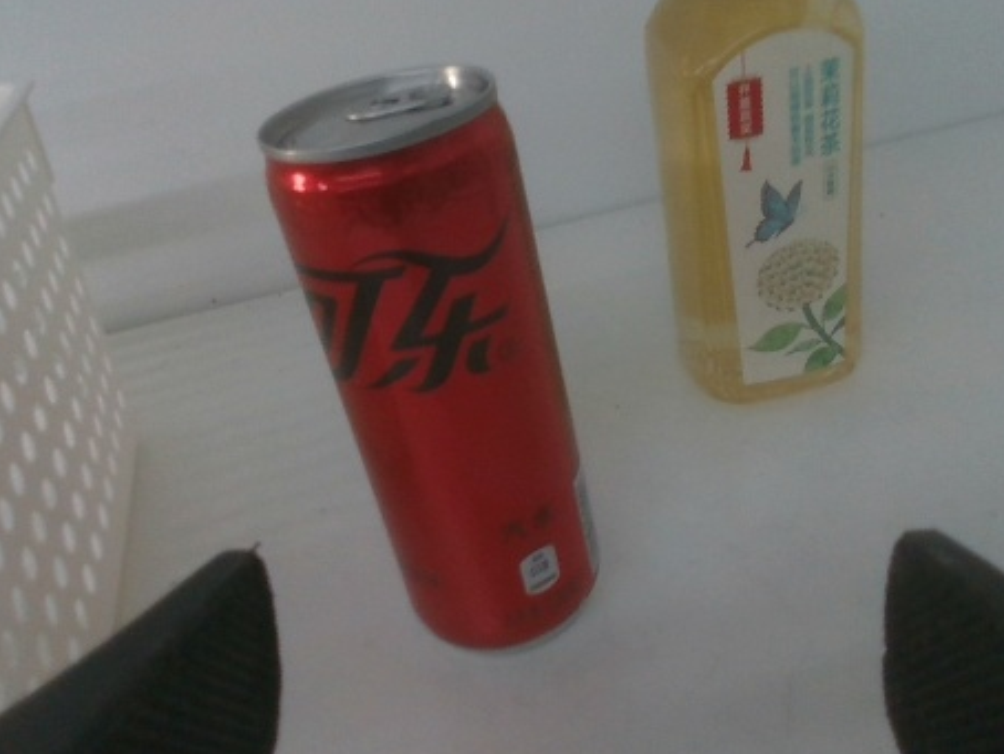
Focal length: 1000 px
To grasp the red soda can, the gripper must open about 2.1 inches.
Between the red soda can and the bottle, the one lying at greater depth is the bottle.
